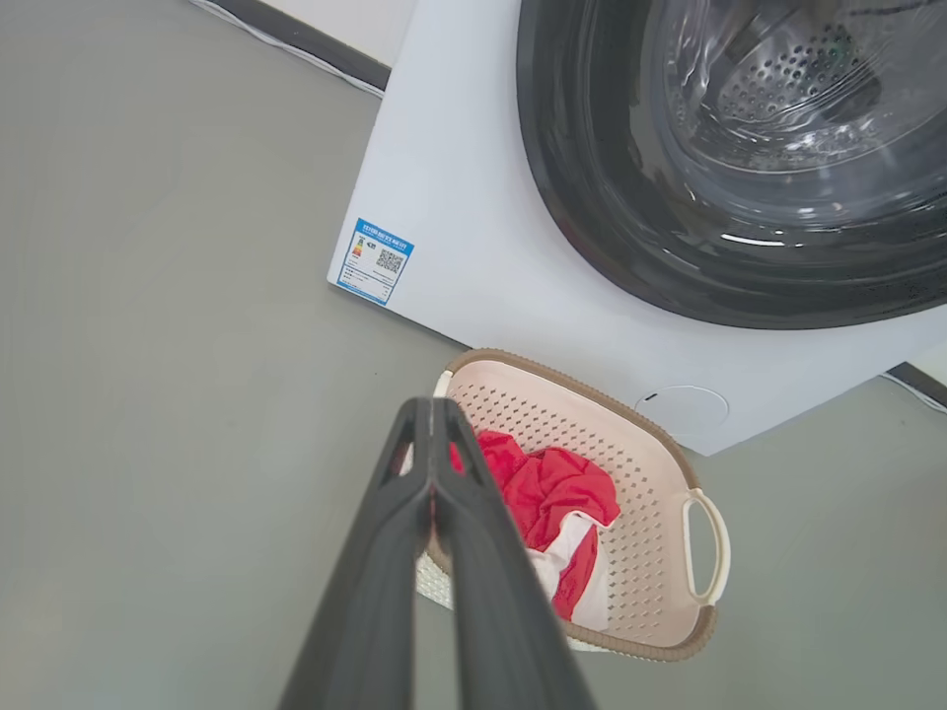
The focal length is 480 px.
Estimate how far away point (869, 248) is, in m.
0.41
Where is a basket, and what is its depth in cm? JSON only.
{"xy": [522, 400], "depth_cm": 54.0}
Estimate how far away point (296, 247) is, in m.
0.67
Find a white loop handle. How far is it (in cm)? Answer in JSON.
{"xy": [714, 590], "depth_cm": 42.4}
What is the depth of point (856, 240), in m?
0.41
